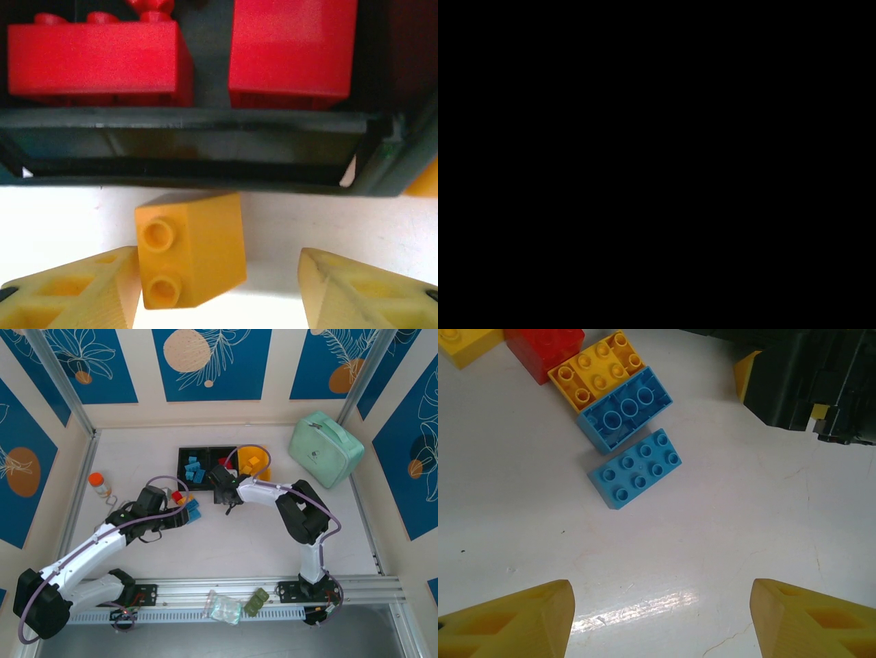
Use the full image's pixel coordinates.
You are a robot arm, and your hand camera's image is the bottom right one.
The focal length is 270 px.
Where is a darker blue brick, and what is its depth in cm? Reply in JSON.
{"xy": [624, 410], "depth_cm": 19.1}
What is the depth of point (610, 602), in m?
0.201
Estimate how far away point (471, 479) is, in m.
0.165
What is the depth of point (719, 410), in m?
0.251
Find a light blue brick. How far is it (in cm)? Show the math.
Pixel: (637, 468)
Endpoints: (625, 451), (648, 488)
Span in pixels = √((648 − 625)² + (488 − 451)²) = 44 px
Actual span ≈ 3.1 cm
Depth = focal length × actual span ÷ span in pixels = 270 × 3.1 ÷ 44 = 19.0 cm
